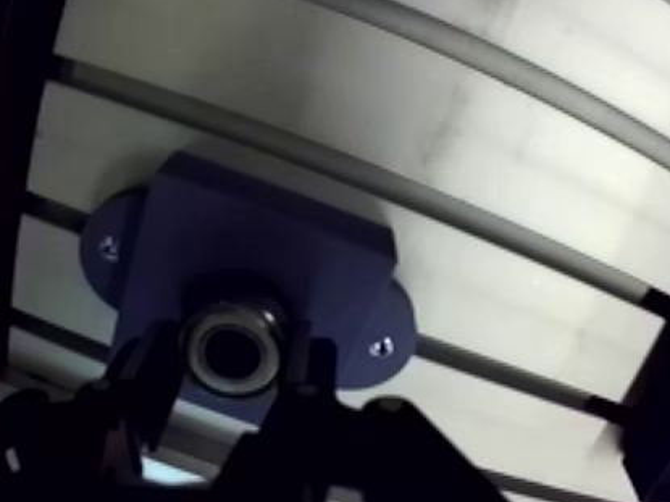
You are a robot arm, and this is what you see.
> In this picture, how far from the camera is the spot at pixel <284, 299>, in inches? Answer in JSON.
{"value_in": 7.2}
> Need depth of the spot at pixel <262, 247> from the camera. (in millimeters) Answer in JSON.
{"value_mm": 179}
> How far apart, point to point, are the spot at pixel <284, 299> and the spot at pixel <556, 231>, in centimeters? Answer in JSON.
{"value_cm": 9.3}
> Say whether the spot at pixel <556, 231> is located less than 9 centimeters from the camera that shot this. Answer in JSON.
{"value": false}
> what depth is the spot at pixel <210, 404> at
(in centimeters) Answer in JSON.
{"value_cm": 19.8}
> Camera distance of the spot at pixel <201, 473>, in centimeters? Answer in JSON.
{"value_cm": 23.3}
